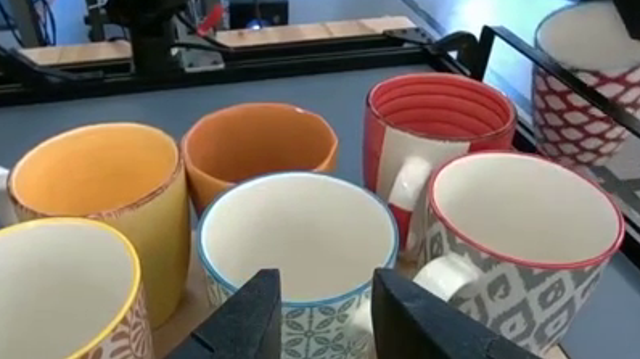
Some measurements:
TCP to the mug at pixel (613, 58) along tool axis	28.9 cm.
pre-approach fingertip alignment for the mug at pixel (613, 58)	22.1 cm to the right; 2.3 cm up.
